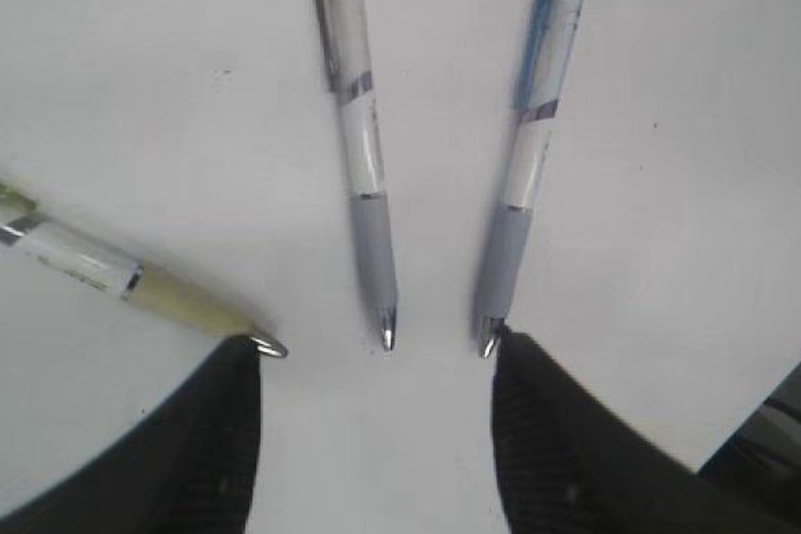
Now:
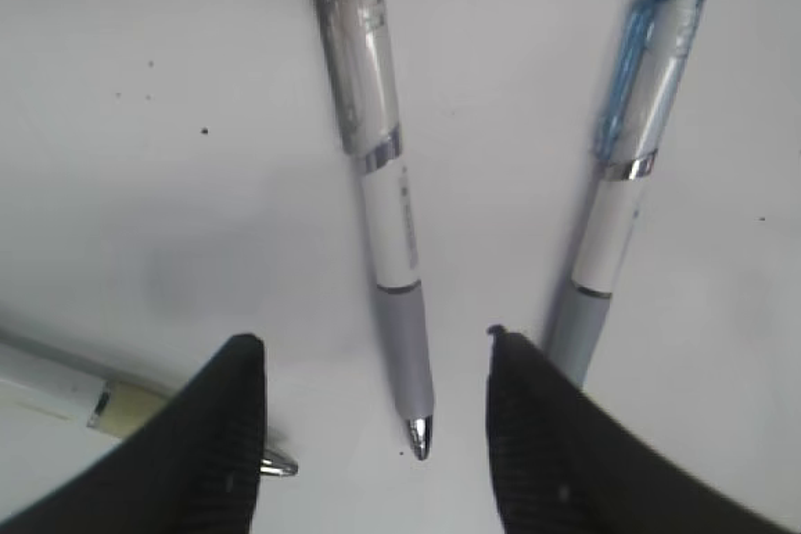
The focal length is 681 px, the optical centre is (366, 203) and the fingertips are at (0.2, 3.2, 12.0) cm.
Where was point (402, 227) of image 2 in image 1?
[372, 145]
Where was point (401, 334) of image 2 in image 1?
[371, 233]
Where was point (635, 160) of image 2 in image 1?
[543, 105]
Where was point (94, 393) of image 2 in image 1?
[127, 272]
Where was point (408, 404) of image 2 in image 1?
[376, 295]
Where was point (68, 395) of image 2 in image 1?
[107, 269]
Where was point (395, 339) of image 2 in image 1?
[367, 237]
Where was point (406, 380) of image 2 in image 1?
[374, 274]
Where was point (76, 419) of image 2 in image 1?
[112, 289]
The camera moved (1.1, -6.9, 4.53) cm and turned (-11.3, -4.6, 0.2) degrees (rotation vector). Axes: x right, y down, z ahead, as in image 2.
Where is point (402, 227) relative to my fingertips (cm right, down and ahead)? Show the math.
Same point in image 1: (372, 145)
Lens distortion: small
Corrected for the turn = (372, 145) rotated by (11.3, 4.6, -0.2) degrees = (428, 5)
Disparity in y = 5 - 227 = -222 px
Pixels from centre = 5 - 203 = -198 px
Depth = (focal length * move down - pixels from centre * move ahead) / disparity = (681 * (-6.9) - (-198) * 4.53) / (-222) = (-4698.9 - (-896.94)) / (-222) = -3801.96 / (-222) = 17.1 cm
Right of the camera = (x - centre x) * depth / focal length = (402 - 366) * 17.1 / 681 = 0.9 cm
Down from the camera = (y - centre y) * depth / focal length = (227 - 203) * 17.1 / 681 = 0.6 cm
From the fingertips = (right, down, depth) - fingertips = (0.9, 0.6, 17.1) - (0.2, 3.2, 12.0) = (0.7, -2.6, 5.1) cm
Would the fingertips close on that exact spot? no
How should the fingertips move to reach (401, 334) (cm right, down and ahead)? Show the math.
Same point in image 1: (371, 233)
Lens distortion: small
Corrected for the turn = (371, 233) rotated by (11.3, 4.6, -0.2) degrees = (426, 98)
Disparity in y = 98 - 334 = -236 px
Pixels from centre = 98 - 203 = -105 px
Depth = (focal length * move down - pixels from centre * move ahead) / disparity = (681 * (-6.9) - (-105) * 4.53) / (-236) = (-4698.9 - (-475.65)) / (-236) = -4223.25 / (-236) = 17.9 cm
Right of the camera = (x - centre x) * depth / focal length = (401 - 366) * 17.9 / 681 = 0.9 cm
Down from the camera = (y - centre y) * depth / focal length = (334 - 203) * 17.9 / 681 = 3.4 cm
From the fingertips = (right, down, depth) - fingertips = (0.9, 3.4, 17.9) - (0.2, 3.2, 12.0) = (0.7, 0.2, 5.9) cm
Would the fingertips close on that exact spot? no
